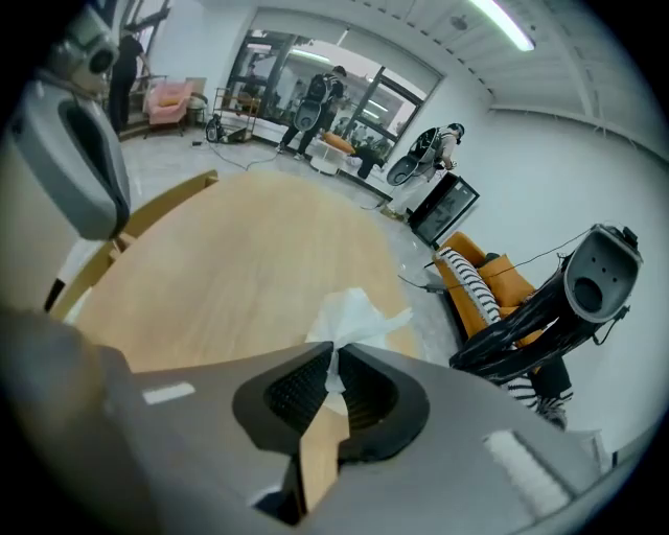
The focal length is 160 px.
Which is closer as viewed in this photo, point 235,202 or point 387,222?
point 235,202

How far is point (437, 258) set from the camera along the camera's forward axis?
131.2 cm

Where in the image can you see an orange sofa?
(494,287)

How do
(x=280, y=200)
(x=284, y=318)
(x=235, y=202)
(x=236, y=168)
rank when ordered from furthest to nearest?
(x=236, y=168)
(x=280, y=200)
(x=235, y=202)
(x=284, y=318)

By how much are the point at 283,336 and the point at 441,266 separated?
4.829ft

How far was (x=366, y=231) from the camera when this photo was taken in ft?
1.43

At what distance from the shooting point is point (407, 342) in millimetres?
240

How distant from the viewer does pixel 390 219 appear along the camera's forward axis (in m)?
2.10

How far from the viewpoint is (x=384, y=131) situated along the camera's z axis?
87.62 inches

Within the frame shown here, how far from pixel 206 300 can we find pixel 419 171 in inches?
87.07

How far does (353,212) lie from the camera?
0.49 m

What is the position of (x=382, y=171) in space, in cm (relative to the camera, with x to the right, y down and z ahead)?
(82.2, -166.2, 253.3)

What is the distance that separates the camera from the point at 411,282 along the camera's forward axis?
1.24 m

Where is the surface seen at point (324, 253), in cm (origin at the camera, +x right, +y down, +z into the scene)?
(-2.2, -2.2, 29.8)

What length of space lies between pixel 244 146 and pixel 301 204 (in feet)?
7.99

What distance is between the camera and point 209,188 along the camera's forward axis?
27.5cm

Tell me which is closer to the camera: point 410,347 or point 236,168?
point 410,347

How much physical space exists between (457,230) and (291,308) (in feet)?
8.17

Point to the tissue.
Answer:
(350, 312)
